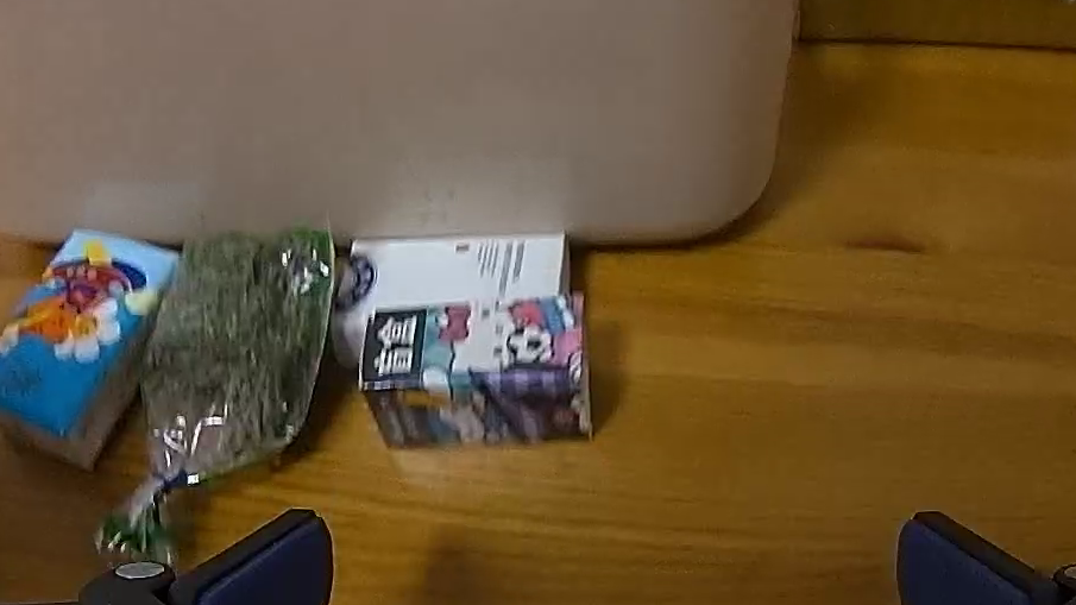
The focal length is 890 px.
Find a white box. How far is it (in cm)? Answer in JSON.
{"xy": [387, 275], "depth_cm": 22.1}
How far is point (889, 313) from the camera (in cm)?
22.6
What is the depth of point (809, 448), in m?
0.201
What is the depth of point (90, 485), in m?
0.199
